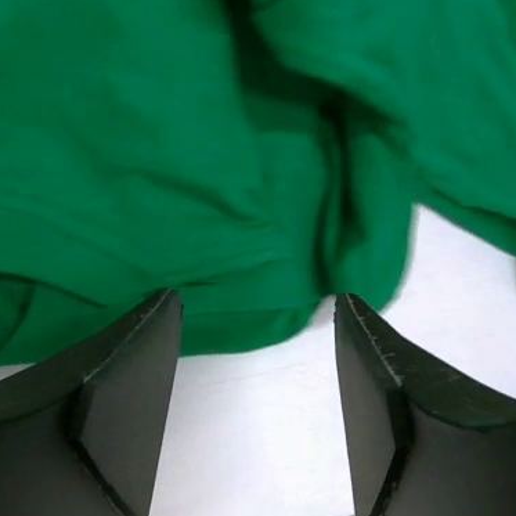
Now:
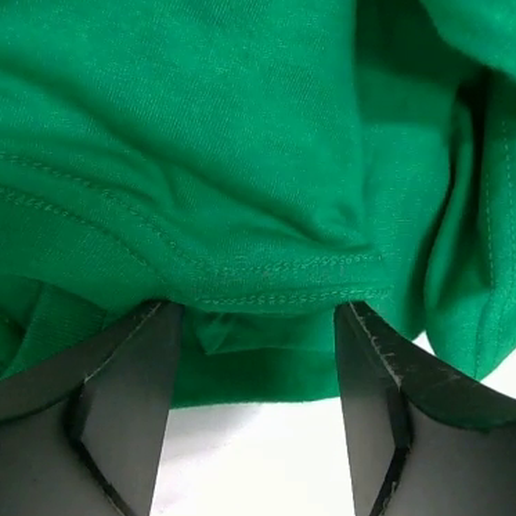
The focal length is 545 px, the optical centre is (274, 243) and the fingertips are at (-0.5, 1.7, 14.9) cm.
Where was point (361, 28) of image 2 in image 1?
[243, 70]
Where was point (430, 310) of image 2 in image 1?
[330, 264]
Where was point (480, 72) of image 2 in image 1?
[331, 94]
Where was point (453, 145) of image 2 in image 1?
[325, 147]
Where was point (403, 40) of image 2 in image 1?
[272, 77]
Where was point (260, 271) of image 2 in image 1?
[199, 249]
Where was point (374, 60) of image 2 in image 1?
[256, 91]
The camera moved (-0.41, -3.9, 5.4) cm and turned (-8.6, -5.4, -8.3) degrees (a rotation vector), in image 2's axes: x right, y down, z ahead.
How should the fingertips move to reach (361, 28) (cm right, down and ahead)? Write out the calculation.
Same point in image 1: (243, 70)
Lens distortion: small
Without the rotation = (243, 70) rotated by (8.6, 5.4, 8.3) degrees = (327, -24)
Parallax in y = -24 - 28 = -52 px
Pixels from centre = -24 - 243 = -267 px
Depth = (focal length · move down - pixels from centre · move ahead) / parallax = (545 · (-3.9) - (-267) · 5.4) / (-52) = (-2125.5 - (-1441.8)) / (-52) = -683.7 / (-52) = 13.1 cm
Right of the camera = (x - centre x) · depth / focal length = (361 - 274) · 13.1 / 545 = 2.1 cm
Down from the camera = (y - centre y) · depth / focal length = (28 - 243) · 13.1 / 545 = -5.2 cm
Offset = (right, down, depth) - fingertips = (2.1, -5.2, 13.1) - (-0.5, 1.7, 14.9) = (2.6, -6.9, -1.8) cm
Would closing now pinch that exact spot? no
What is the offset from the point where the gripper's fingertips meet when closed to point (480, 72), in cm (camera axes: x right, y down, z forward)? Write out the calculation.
Same point in image 1: (331, 94)
Lens distortion: small
Without the rotation = (331, 94) rotated by (8.6, 5.4, 8.3) degrees = (417, 13)
Parallax in x = 417 - 480 = -63 px
Pixels from centre = 417 - 274 = 143 px
Depth = (focal length · move right - pixels from centre · move ahead) / parallax = (545 · (-0.41) - 143 · 5.4) / (-63) = (-223.45 - 772.2) / (-63) = -995.65 / (-63) = 15.8 cm
Right of the camera = (x - centre x) · depth / focal length = (480 - 274) · 15.8 / 545 = 6.0 cm
Down from the camera = (y - centre y) · depth / focal length = (72 - 243) · 15.8 / 545 = -5.0 cm
Offset = (right, down, depth) - fingertips = (6.0, -5.0, 15.8) - (-0.5, 1.7, 14.9) = (6.5, -6.7, 0.9) cm
Would closing now pinch that exact spot? no
